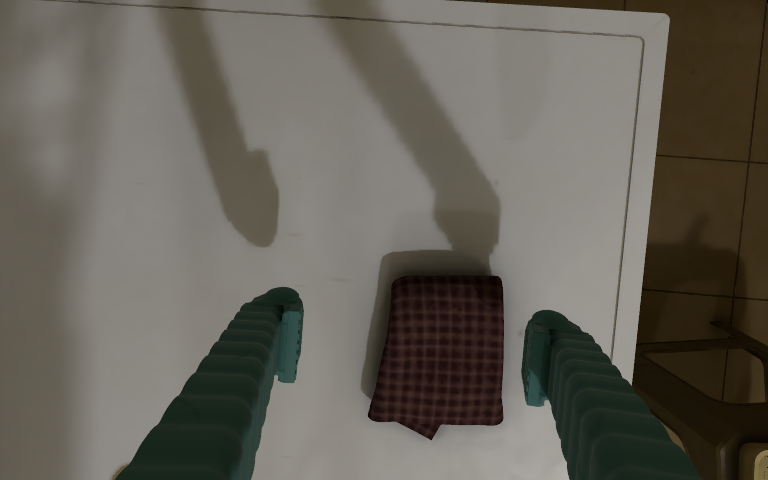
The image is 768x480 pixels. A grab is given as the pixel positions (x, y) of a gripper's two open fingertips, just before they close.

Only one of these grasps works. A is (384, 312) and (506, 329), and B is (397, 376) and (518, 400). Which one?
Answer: A

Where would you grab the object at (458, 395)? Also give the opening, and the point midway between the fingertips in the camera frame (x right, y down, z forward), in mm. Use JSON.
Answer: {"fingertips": [[383, 320], [505, 334]], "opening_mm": 90, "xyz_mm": [44, 64, 382]}

